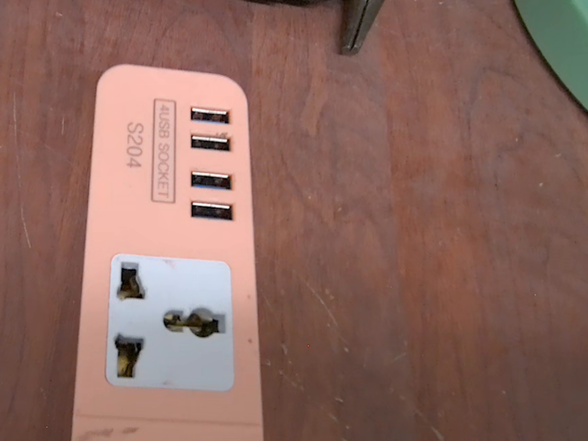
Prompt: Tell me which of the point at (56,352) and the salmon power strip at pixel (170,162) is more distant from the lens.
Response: salmon power strip at pixel (170,162)

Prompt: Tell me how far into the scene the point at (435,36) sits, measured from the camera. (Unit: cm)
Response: 25.8

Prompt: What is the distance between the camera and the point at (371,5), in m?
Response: 0.229

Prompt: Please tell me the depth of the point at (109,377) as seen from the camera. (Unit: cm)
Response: 13.0

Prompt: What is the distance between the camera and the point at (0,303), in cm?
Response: 13.0

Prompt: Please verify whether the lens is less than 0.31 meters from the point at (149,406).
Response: yep

